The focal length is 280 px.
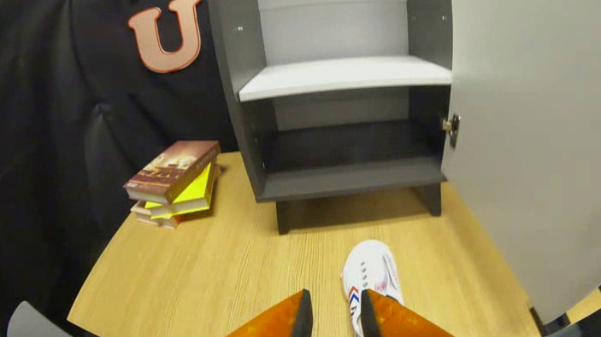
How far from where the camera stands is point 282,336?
0.309 feet

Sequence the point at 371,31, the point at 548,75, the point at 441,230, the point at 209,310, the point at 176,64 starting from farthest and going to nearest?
the point at 176,64 → the point at 371,31 → the point at 441,230 → the point at 209,310 → the point at 548,75

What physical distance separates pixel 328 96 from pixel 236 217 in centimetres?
39.2

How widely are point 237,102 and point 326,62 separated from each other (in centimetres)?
26.7

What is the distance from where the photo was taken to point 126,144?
0.88m

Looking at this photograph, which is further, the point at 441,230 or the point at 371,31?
the point at 371,31

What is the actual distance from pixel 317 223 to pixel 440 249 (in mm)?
245

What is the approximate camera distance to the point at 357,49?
1.906 ft

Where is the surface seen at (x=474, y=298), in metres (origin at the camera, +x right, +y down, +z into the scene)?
(0.263, 0.233, 0.328)

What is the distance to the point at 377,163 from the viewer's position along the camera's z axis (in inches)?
20.10

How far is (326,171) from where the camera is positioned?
0.51 meters

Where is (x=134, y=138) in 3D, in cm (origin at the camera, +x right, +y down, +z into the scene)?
(-60.8, -12.8, 88.6)

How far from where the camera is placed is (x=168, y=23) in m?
0.68

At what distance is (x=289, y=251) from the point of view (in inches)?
19.41

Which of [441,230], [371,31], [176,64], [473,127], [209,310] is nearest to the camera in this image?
[473,127]

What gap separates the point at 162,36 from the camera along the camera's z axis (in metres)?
0.70

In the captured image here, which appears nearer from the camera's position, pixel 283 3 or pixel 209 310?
pixel 209 310

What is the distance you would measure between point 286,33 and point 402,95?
0.33 meters

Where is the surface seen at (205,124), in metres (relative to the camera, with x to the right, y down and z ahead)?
(-0.312, -0.166, 0.867)

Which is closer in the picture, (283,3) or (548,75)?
(548,75)

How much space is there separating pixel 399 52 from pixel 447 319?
0.63 m

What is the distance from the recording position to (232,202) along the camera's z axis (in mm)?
649

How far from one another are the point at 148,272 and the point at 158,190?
7.89 inches
